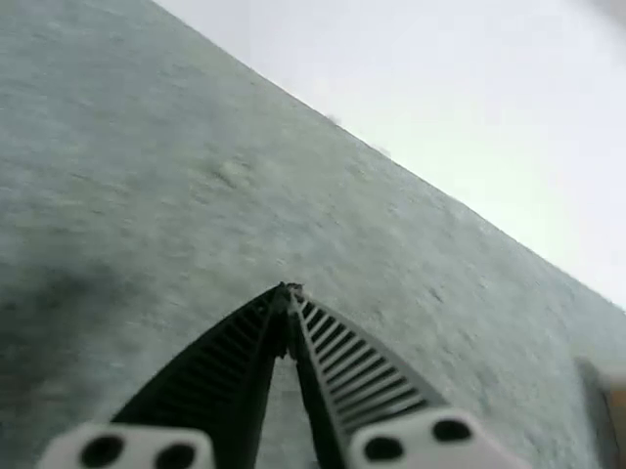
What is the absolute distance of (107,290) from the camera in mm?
212

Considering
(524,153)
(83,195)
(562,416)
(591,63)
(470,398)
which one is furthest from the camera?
(524,153)

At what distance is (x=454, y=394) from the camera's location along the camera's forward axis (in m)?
0.280

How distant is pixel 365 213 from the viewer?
0.369m

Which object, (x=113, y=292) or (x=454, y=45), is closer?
(x=113, y=292)

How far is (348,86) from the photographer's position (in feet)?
1.428

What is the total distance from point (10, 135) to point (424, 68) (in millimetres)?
333

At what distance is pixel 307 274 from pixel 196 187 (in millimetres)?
93

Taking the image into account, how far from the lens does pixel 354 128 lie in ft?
1.506

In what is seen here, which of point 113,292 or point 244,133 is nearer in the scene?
point 113,292

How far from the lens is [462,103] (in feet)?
1.379

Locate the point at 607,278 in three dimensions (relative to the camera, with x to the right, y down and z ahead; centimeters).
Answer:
(33.3, 5.0, 49.9)

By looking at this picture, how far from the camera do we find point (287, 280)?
0.274m

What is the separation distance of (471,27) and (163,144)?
0.908 ft

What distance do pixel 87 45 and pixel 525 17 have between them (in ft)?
1.147

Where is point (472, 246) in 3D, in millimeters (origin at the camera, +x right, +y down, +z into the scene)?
(154, 12, 423)

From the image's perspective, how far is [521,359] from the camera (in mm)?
342

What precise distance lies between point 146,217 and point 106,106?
10.0 cm

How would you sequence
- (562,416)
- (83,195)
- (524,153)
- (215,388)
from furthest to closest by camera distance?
(524,153) > (562,416) > (83,195) > (215,388)

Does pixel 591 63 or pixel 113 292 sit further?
pixel 591 63

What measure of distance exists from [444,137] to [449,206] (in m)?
0.070

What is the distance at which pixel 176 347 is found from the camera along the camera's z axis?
8.25 inches

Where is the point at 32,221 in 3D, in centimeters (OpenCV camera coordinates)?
(-13.7, -0.7, 21.7)
